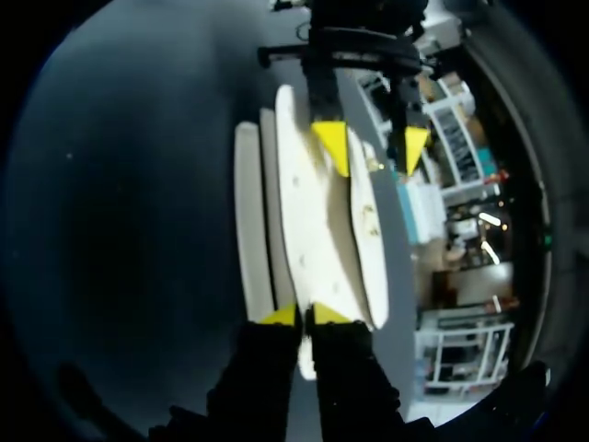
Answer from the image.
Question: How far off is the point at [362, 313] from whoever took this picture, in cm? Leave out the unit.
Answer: 14.7

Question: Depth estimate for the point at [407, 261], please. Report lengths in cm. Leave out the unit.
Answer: 41.5

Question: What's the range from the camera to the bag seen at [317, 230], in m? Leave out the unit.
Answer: 0.129

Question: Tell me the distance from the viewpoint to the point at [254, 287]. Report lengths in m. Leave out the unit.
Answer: 0.136

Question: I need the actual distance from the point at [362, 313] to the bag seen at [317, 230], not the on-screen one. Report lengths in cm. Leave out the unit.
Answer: 8.1

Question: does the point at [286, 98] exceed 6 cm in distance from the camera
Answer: yes

